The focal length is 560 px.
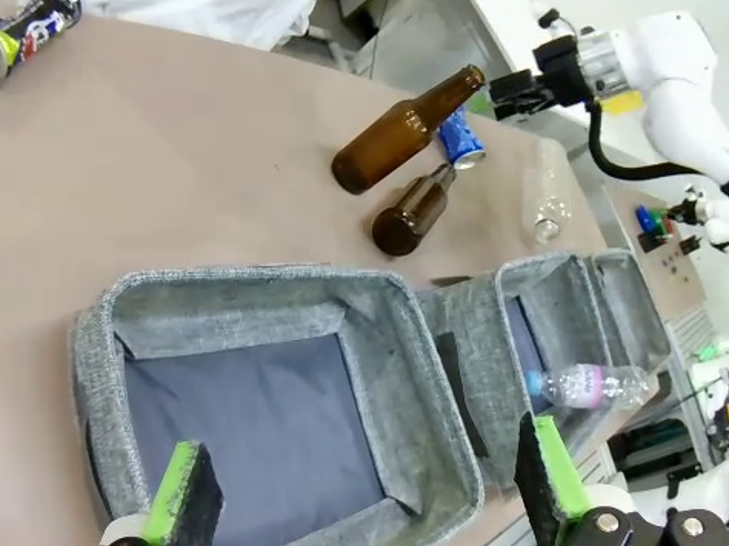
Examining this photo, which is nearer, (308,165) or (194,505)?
(194,505)

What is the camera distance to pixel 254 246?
0.489 metres

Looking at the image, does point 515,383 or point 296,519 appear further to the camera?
point 515,383

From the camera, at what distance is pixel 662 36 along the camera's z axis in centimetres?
58.1

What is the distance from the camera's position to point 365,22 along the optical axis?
8.752 ft

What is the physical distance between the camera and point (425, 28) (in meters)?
2.148

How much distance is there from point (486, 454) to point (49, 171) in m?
0.464

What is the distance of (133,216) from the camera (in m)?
0.416

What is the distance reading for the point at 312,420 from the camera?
44.7 centimetres

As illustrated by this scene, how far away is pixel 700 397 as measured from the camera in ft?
5.959

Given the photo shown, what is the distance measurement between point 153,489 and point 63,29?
0.382 meters

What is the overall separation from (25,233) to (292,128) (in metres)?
0.325

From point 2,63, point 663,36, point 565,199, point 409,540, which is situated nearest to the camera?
point 2,63

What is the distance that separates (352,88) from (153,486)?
0.561 m

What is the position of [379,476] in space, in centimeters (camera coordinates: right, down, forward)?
(1.4, 17.9, 47.0)

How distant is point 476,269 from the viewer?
0.730 meters

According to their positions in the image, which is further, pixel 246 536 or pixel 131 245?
pixel 131 245

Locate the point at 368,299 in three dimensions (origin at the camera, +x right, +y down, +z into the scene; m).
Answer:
(0.004, 0.023, 0.497)

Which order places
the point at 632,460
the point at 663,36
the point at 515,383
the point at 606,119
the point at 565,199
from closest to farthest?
the point at 515,383
the point at 663,36
the point at 565,199
the point at 606,119
the point at 632,460

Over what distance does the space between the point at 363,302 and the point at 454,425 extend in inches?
5.32

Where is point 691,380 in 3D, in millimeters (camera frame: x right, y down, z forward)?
(1252, 396, 1850)

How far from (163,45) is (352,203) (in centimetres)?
26.7

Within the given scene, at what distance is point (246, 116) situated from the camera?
1.818 feet
